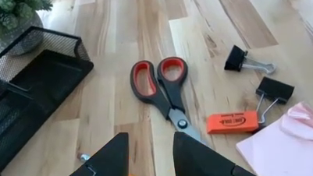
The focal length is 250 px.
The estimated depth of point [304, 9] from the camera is 38.7 centimeters.
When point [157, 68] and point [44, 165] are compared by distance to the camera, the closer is point [44, 165].
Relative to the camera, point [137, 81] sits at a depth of 33.2 centimeters.
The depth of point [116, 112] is 30.4 centimeters.
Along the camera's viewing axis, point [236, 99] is 29.6 centimeters out.
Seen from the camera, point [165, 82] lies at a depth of 31.3 centimeters.
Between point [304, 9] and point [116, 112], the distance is 30.7 centimeters.
